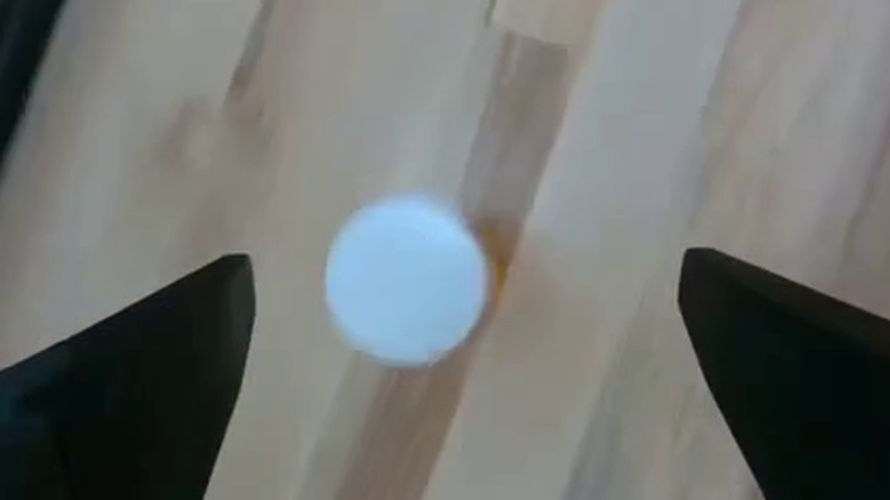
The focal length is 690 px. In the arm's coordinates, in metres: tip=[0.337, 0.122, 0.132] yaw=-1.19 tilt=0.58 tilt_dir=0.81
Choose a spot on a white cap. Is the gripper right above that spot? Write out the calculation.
White cap: pixel (405, 275)
Going straight down, the gripper lands at: (533, 281)
Error right in the picture: about -0.029 m
Error up in the picture: about 0.002 m
Picture right, in the arm's axes = (cos(yaw), sin(yaw)) = (cos(-1.19), sin(-1.19)) = (0.372, -0.928)
Picture up, in the arm's axes = (-sin(yaw), cos(yaw)) = (0.928, 0.372)
Move = error right * picture right + error up * picture up = -0.029 * (0.372, -0.928) + 0.002 * (0.928, 0.372) = (-0.009, 0.028) m
Goal = tip + move = (0.337, 0.122) + (-0.009, 0.028) = (0.328, 0.150) m
Length of the move = sqrt((-0.009)^2 + 0.028^2) = 0.029 m
Lined up (within 0.02 m)? 0.029 >= 0.02, so no
